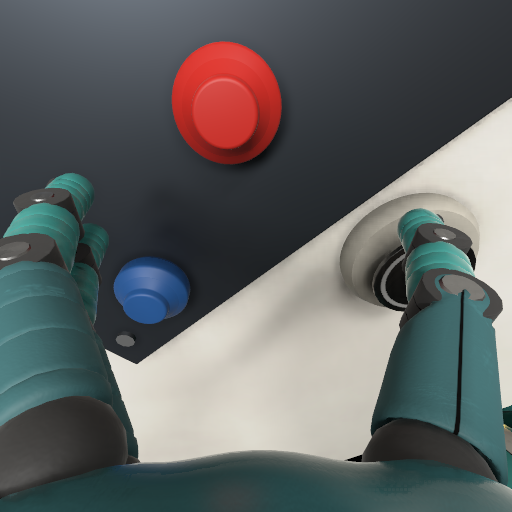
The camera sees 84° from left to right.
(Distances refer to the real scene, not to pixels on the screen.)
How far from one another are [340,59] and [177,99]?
3.11 inches

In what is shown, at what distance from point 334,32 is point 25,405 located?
165 millimetres

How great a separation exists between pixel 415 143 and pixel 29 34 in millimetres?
196

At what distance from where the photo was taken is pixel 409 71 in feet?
0.450

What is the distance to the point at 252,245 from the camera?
0.637 ft

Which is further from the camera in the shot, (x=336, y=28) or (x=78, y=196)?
(x=336, y=28)

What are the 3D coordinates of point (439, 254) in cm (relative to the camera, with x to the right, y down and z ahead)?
(6.1, -0.1, 9.4)

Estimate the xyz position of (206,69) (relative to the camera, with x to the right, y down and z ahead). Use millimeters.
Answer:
(-21, -78, 119)

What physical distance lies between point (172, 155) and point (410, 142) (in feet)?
0.434

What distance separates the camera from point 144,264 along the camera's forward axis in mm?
188

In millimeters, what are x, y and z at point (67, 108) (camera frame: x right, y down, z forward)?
(-96, -75, 144)

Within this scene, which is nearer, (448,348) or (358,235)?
(448,348)

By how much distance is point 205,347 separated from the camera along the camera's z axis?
11.30 inches

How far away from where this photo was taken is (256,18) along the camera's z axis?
125mm

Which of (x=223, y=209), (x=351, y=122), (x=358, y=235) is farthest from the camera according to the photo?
(x=358, y=235)

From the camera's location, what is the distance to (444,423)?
4.9cm

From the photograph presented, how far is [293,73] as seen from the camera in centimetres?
13.7

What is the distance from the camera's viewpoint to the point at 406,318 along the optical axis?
8.8 cm

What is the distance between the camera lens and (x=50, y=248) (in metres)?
0.069

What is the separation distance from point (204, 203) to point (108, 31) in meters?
0.090

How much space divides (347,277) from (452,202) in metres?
0.085

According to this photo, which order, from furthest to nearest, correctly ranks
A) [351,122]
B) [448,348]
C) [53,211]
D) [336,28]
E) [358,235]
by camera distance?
1. [358,235]
2. [351,122]
3. [336,28]
4. [53,211]
5. [448,348]
